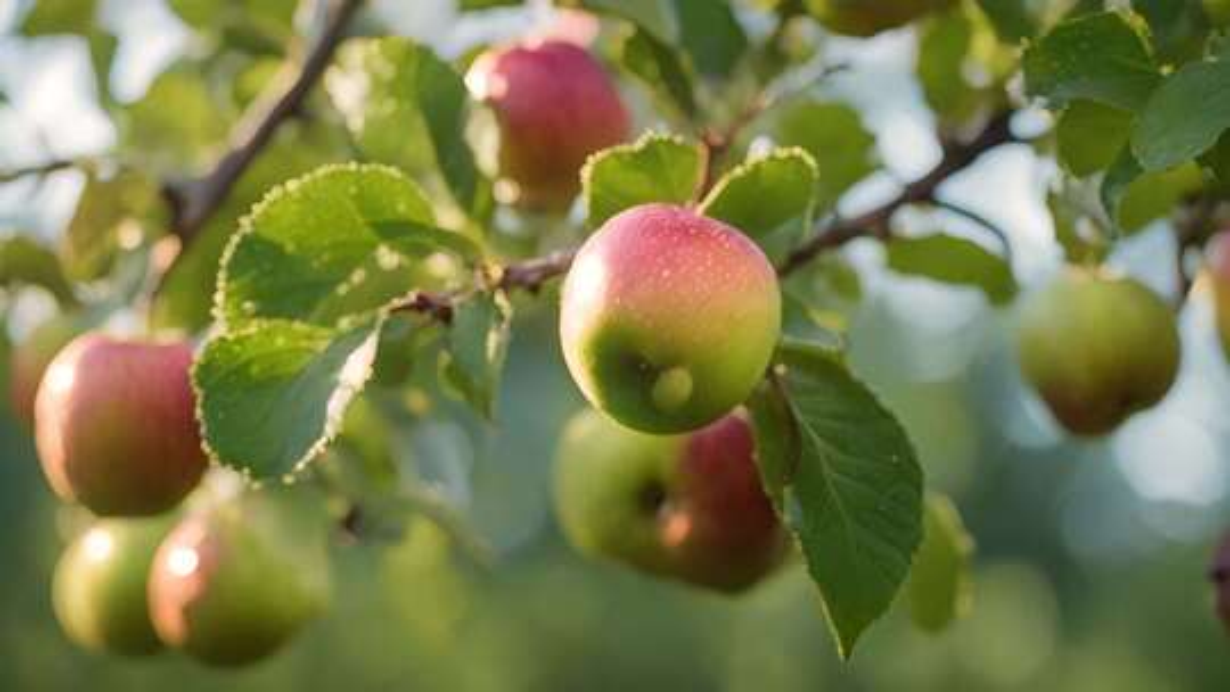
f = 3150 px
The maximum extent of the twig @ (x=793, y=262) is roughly 208 millimeters.
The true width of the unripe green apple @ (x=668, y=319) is 58 millimeters.
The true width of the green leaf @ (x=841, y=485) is 40 millimeters.
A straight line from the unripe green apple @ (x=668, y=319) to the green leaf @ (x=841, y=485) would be 94 millimeters long.
